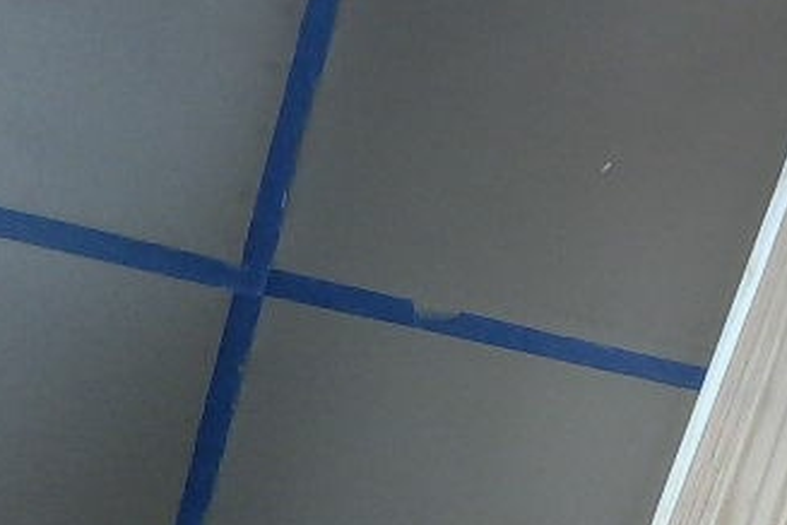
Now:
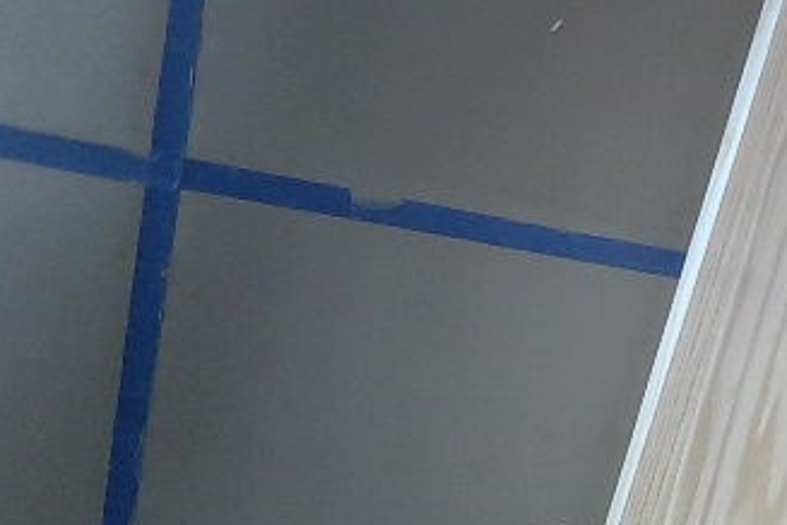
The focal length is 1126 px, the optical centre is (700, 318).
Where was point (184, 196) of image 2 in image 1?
[266, 301]
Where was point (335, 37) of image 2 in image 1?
[413, 169]
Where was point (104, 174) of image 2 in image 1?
[199, 279]
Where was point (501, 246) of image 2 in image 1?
[543, 357]
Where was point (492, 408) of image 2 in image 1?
[523, 502]
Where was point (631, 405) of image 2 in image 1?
[648, 505]
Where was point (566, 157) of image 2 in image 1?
[606, 280]
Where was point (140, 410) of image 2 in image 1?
[207, 492]
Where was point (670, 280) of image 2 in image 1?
[691, 392]
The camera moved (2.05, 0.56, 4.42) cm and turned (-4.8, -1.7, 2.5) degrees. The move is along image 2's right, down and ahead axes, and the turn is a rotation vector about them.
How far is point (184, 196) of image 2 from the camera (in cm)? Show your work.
In image 1: (266, 301)
Lens distortion: small
With the camera's turn undone = (266, 301) rotated by (4.8, 1.7, -2.5) degrees = (300, 225)
Disparity in x = 300 - 184 = 116 px
Pixels from centre = 300 - 700 = -400 px
Depth = (focal length × move right - pixels from centre × move ahead) / disparity = (1126 × 2.05 - (-400) × 4.42) / 116 = (2308.3 - (-1768)) / 116 = 4076.3 / 116 = 35.1 cm
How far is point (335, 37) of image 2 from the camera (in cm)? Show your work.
In image 1: (413, 169)
Lens distortion: small
With the camera's turn undone = (413, 169) rotated by (4.8, 1.7, -2.5) degrees = (436, 85)
Disparity in x = 436 - 335 = 101 px
Pixels from centre = 436 - 700 = -264 px
Depth = (focal length × move right - pixels from centre × move ahead) / disparity = (1126 × 2.05 - (-264) × 4.42) / 101 = (2308.3 - (-1166.88)) / 101 = 3475.18 / 101 = 34.4 cm
